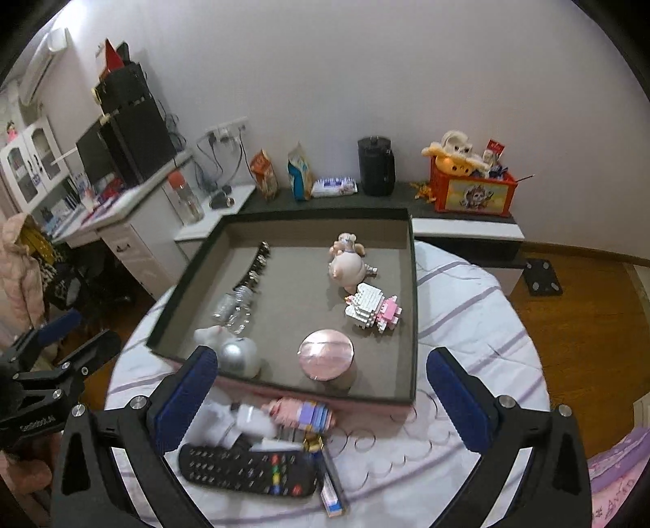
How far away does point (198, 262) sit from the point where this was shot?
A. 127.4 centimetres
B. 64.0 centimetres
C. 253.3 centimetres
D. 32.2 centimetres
D
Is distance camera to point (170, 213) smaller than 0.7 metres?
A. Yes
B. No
B
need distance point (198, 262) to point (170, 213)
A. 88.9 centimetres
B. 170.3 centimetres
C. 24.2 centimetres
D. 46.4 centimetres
A
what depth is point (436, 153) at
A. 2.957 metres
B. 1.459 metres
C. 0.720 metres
C
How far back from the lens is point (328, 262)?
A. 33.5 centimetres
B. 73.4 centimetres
A
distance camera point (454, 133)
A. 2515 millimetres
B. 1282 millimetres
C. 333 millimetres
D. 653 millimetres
D
